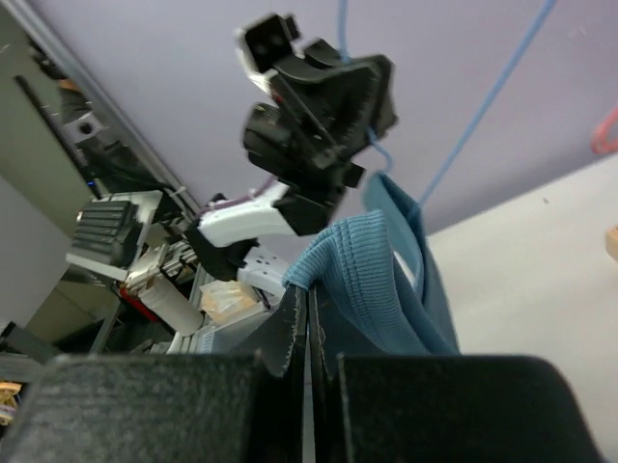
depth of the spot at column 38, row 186 Its depth is about 2526 mm.
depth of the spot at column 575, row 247 Its depth is about 691 mm.
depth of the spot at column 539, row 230 Its depth is about 759 mm.
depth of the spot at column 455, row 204 Its depth is about 914 mm.
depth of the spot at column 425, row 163 Its depth is about 845 mm.
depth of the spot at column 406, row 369 Its depth is about 33 mm.
